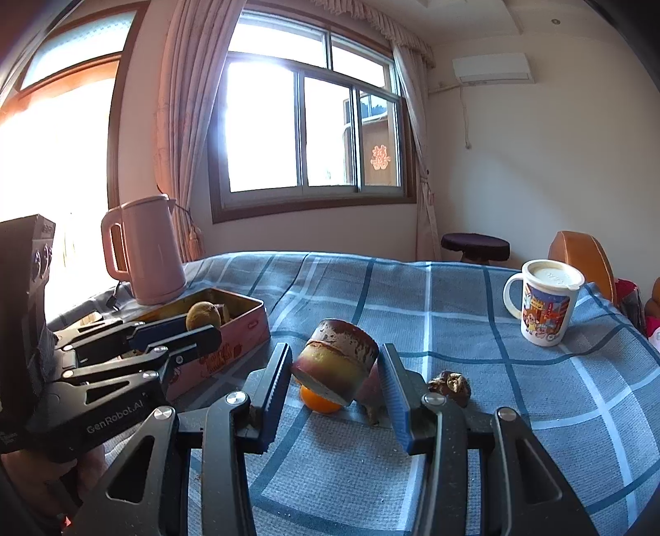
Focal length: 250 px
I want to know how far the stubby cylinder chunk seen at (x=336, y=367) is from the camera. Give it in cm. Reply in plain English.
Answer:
Roughly 10.1 centimeters.
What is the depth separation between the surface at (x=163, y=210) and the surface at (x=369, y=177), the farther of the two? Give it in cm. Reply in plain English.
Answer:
by 154.0 centimeters
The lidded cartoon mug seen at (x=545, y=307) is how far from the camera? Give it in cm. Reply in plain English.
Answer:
Roughly 23.3 centimeters from the viewpoint.
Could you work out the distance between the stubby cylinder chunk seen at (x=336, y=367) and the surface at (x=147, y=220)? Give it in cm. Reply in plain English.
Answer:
They're about 52.4 centimeters apart.
